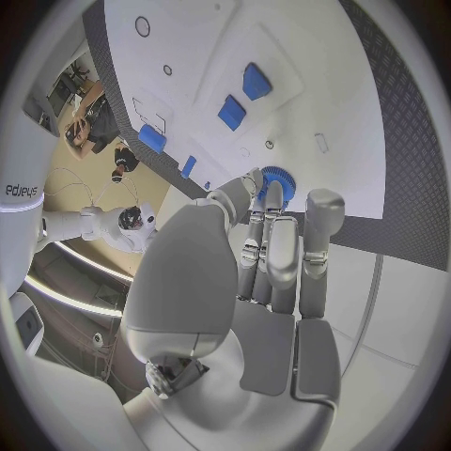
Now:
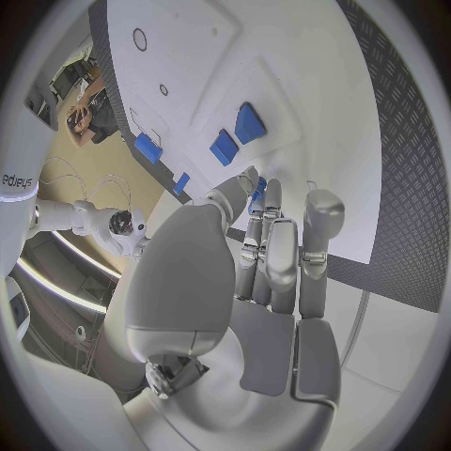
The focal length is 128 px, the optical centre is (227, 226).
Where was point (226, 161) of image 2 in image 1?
[235, 123]
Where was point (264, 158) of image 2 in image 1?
[271, 118]
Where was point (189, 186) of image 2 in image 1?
[195, 169]
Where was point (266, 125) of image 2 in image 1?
[271, 81]
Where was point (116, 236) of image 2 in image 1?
[126, 232]
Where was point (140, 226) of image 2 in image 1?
[150, 219]
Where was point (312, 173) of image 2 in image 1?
[318, 125]
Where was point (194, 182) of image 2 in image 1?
[201, 164]
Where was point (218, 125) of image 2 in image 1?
[224, 92]
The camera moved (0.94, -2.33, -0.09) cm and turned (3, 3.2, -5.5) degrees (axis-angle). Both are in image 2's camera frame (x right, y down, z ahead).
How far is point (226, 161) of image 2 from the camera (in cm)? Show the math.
In image 1: (235, 123)
Lens distortion: too large to triangulate
Depth by eye: about 11.0 cm
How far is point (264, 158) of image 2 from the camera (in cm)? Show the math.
In image 1: (271, 118)
Lens distortion: too large to triangulate
Depth by eye: about 11.4 cm
